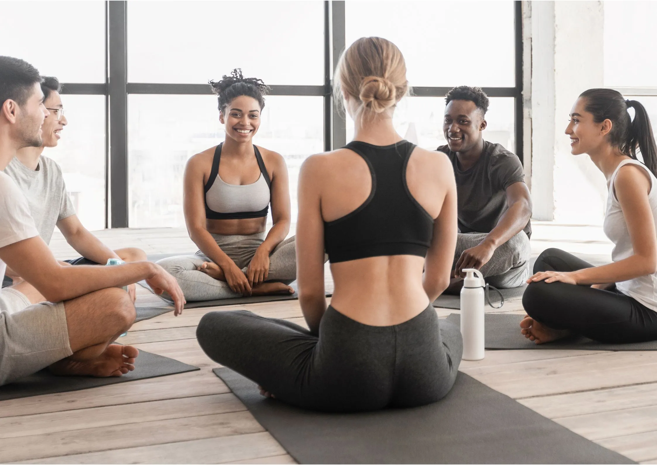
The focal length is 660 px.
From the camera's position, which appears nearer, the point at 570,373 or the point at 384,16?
the point at 570,373

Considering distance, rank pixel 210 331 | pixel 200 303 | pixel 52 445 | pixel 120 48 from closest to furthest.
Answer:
pixel 52 445
pixel 210 331
pixel 200 303
pixel 120 48

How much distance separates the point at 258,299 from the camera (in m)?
2.85

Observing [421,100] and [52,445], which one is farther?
[421,100]

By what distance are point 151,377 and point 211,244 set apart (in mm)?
1094

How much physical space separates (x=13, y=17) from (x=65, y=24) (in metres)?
0.39

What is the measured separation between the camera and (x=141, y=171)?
585cm

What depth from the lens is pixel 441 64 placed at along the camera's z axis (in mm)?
6480

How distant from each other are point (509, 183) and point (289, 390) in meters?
1.71

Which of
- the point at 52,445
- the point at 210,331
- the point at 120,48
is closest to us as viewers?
the point at 52,445

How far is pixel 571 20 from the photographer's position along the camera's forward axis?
5.91m

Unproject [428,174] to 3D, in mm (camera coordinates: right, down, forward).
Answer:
(215, -124, 1428)

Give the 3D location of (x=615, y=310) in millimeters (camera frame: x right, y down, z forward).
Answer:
(861, 234, 1990)

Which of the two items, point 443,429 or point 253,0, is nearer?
point 443,429

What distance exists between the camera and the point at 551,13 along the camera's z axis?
5.95 m

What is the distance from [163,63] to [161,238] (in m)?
1.71

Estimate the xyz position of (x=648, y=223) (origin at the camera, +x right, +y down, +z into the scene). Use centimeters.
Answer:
(92, -3, 190)

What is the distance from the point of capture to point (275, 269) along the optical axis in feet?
9.58

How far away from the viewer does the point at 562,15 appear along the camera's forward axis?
5883 mm

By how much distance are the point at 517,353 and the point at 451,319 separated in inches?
15.0

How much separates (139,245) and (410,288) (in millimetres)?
3491

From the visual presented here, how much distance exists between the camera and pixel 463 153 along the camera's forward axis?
2973mm

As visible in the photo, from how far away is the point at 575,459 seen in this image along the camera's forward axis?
1237 millimetres
